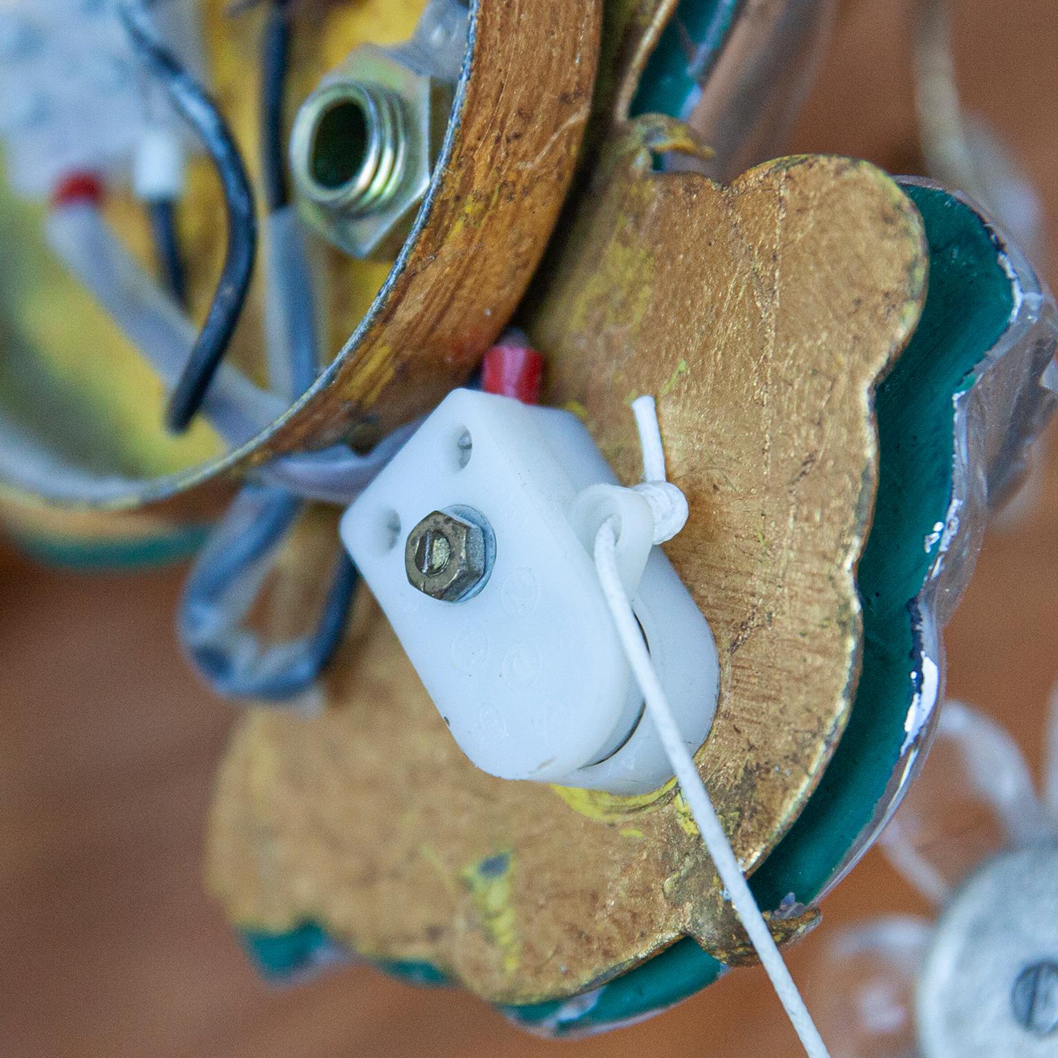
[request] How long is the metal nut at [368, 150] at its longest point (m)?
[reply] 0.015 m end to end.
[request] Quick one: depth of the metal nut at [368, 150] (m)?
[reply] About 0.119 m.
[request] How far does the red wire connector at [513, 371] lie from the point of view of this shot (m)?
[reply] 0.123 m.
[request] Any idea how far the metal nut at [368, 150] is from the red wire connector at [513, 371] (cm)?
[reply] Just about 2.0 cm.
